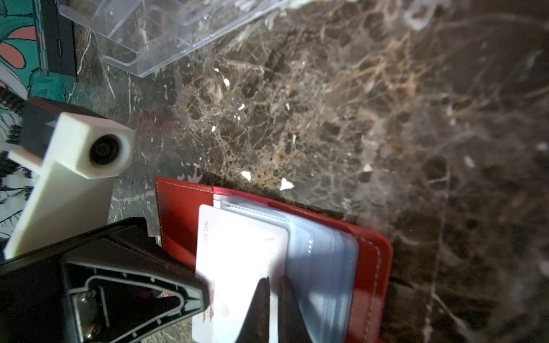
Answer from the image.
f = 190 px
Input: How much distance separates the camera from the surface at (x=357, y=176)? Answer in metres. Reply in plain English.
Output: Maybe 0.077 m.
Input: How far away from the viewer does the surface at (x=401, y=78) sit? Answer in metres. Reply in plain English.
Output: Roughly 0.065 m.
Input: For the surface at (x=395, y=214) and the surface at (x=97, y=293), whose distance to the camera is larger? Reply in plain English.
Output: Looks like the surface at (x=97, y=293).
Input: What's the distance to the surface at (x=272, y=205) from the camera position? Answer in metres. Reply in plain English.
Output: Roughly 0.099 m from the viewpoint.
